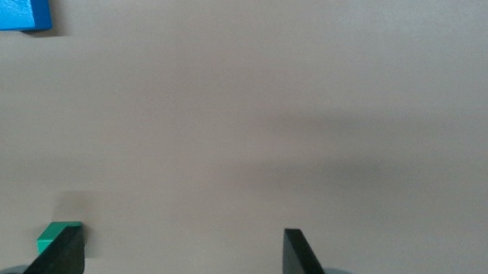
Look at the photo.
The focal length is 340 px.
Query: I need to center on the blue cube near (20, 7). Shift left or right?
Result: The blue cube near (20, 7)? left.
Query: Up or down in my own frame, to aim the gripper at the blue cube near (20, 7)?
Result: Move up.
